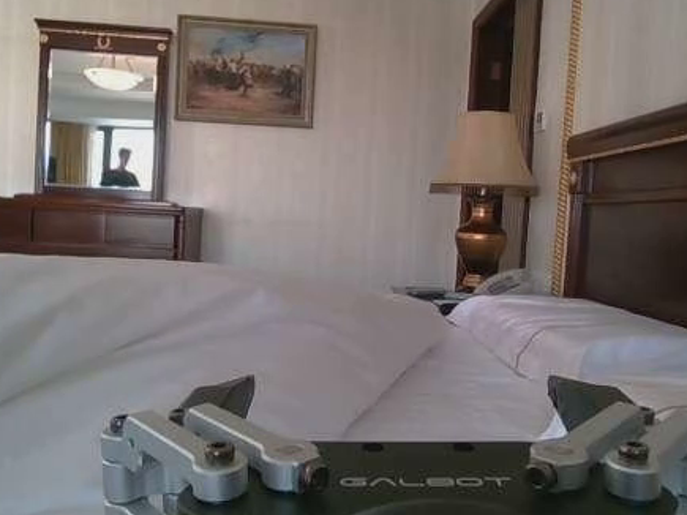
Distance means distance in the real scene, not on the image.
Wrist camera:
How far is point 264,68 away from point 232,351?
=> Around 321.9 centimeters, point to point.
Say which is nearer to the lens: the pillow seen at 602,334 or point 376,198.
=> the pillow seen at 602,334
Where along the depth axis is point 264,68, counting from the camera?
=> Around 361.6 centimeters.
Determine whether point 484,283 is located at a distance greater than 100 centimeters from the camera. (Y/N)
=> Y.
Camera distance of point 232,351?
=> It's 64.8 centimeters away.
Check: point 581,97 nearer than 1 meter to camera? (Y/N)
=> N.
